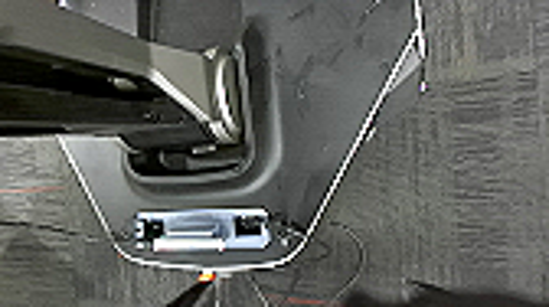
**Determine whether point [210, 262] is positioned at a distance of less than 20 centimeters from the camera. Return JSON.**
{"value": false}

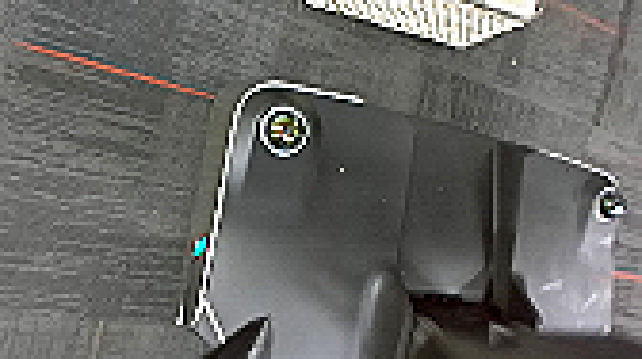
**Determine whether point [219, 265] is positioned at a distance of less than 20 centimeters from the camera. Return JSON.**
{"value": false}

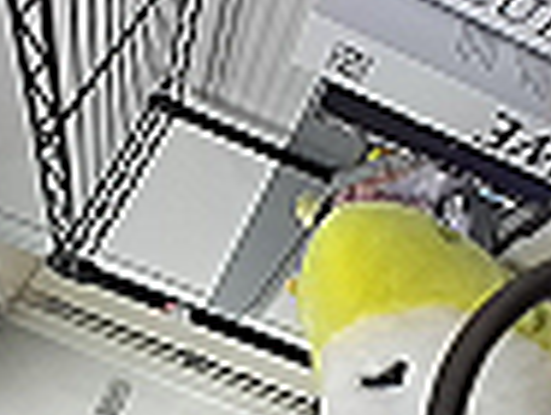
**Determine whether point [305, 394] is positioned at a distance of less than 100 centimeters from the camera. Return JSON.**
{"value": false}

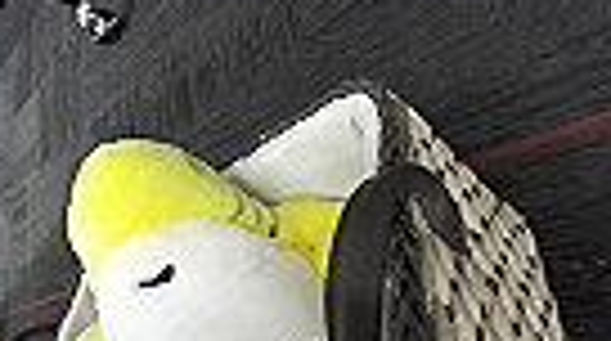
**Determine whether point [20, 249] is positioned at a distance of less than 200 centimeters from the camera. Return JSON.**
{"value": true}

